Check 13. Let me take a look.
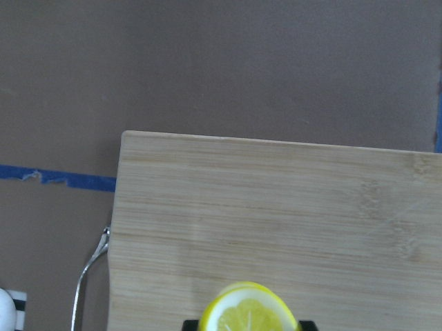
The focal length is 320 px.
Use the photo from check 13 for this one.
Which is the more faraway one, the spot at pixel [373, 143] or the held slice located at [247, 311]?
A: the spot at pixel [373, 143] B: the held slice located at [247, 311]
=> A
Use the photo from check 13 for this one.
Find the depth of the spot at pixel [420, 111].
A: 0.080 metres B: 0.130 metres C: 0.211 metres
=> C
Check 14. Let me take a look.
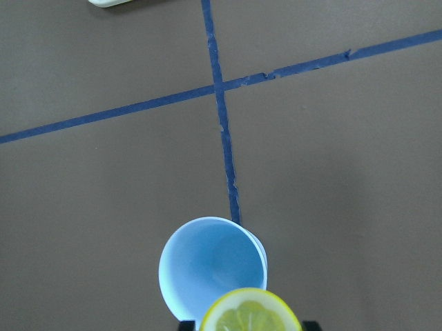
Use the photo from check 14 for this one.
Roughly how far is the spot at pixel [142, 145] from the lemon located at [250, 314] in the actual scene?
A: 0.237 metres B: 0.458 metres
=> A
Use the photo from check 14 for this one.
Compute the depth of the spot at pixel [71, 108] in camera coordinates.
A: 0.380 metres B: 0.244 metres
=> A
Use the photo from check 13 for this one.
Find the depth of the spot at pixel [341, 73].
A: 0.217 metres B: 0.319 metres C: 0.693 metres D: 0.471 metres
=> A
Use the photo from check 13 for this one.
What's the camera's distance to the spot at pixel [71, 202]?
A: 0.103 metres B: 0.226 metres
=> B
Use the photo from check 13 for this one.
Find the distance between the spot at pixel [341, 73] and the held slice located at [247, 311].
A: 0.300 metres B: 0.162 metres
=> B
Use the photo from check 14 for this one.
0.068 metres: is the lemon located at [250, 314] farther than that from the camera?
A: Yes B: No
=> A
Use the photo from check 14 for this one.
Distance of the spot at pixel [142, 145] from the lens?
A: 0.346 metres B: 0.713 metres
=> A
